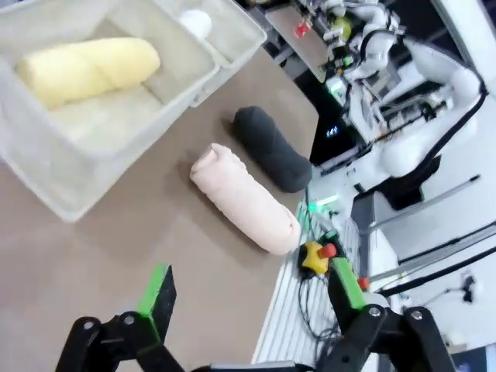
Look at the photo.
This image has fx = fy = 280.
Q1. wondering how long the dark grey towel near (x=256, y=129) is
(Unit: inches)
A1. 8.4 in.

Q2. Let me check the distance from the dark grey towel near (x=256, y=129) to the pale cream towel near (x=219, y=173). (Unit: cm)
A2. 17.3 cm.

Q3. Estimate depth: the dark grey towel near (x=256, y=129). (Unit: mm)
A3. 542 mm.

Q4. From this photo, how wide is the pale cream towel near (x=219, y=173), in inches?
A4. 3.0 in.

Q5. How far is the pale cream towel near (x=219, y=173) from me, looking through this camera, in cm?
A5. 40.9 cm.

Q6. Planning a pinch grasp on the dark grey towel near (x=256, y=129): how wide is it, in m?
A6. 0.076 m.

